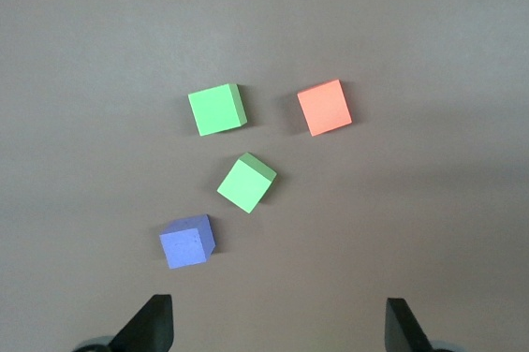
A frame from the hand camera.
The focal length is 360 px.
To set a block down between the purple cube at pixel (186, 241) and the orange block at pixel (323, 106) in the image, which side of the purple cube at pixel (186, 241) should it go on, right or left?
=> right
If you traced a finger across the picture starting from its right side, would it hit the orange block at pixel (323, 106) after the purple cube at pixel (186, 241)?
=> no
